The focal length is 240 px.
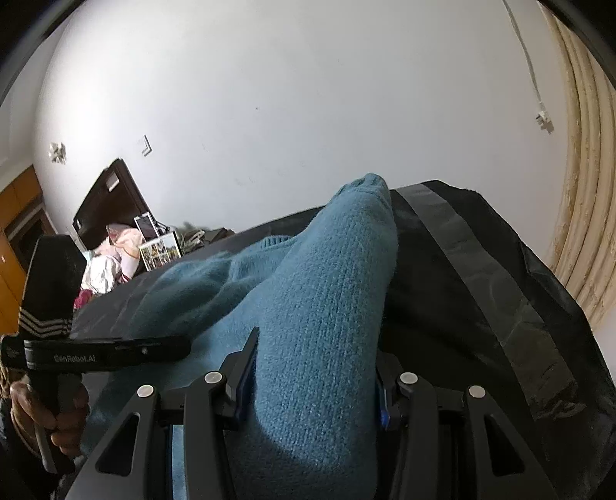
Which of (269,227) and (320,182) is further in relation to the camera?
(320,182)

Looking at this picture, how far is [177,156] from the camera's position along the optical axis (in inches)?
33.36

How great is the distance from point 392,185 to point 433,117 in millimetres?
282

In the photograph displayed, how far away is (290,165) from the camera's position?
2.557 feet

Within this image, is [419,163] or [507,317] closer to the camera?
[507,317]

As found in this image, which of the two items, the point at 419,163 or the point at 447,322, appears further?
the point at 419,163

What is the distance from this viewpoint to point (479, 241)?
0.681 feet

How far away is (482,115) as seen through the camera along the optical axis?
47.7 cm

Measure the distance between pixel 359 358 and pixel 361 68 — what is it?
761 millimetres

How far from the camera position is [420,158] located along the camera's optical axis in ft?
2.120

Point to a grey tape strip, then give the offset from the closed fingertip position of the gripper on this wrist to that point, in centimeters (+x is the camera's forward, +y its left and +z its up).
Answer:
(481, 269), offset (5.2, -15.9, 3.5)

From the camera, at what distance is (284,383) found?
0.257ft

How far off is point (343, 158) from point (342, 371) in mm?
759

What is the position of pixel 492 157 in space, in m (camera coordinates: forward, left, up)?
(0.551, -0.605, 0.368)

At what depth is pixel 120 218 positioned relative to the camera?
117.5cm

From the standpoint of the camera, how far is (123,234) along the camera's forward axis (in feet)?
3.632

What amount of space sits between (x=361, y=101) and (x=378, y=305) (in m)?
0.710

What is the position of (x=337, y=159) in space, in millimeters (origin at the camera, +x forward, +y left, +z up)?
(725, -87, 361)
